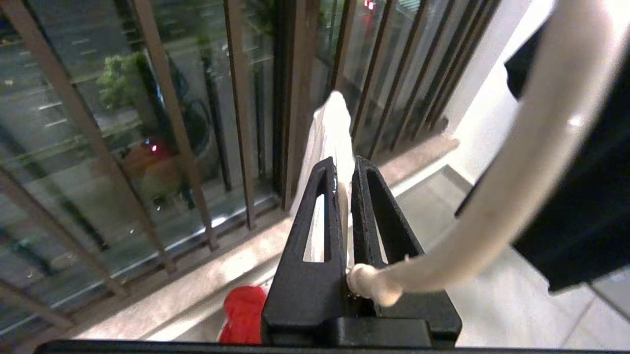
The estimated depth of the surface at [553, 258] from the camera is 0.70 metres.
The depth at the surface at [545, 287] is 1.31 metres.
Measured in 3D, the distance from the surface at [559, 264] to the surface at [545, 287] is 0.80 metres.
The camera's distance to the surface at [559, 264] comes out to 0.69 metres.
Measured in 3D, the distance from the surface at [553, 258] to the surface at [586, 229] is 0.11 metres.
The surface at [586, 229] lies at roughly 0.62 metres from the camera.
